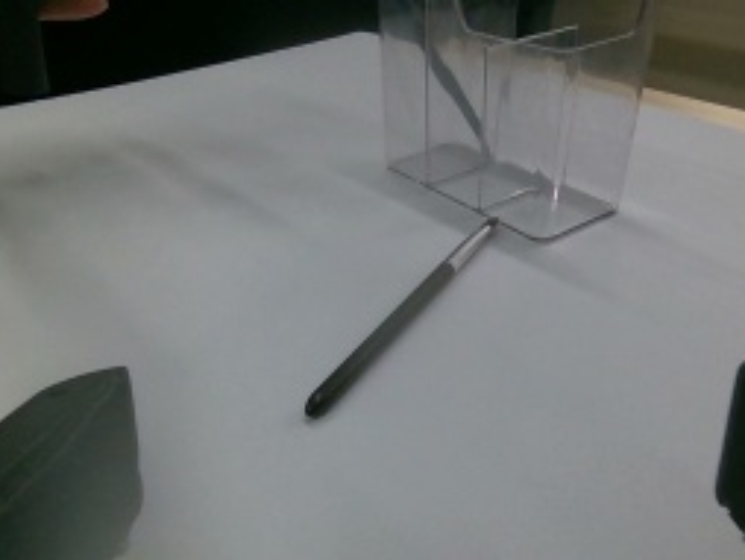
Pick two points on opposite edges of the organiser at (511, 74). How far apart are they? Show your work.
Actual size ≈ 13.1 cm
Edges: (385, 120), (635, 120)
Size in the image = 635 - 385 = 250 px
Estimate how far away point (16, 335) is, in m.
0.262
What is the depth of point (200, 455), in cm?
20.3
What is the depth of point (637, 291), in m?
0.260
